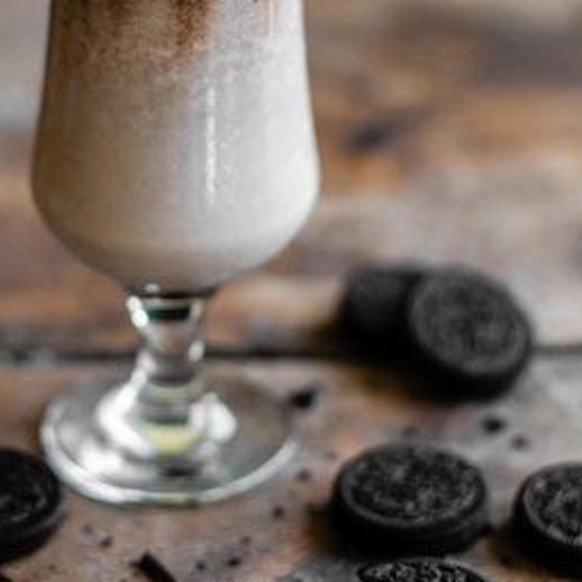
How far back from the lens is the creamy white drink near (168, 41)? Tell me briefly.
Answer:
The estimated depth of the creamy white drink near (168, 41) from the camera is 698 mm.
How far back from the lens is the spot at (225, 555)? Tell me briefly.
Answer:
The estimated depth of the spot at (225, 555) from the camera is 707 mm.
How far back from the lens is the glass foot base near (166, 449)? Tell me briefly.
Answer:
The estimated depth of the glass foot base near (166, 449) from the camera is 754 mm.
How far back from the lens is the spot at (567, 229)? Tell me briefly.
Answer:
The estimated depth of the spot at (567, 229) from the camera is 885 mm.
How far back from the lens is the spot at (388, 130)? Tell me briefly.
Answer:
The estimated depth of the spot at (388, 130) from the camera is 958 mm.
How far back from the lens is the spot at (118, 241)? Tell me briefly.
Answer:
The estimated depth of the spot at (118, 241) from the camera is 720 mm.
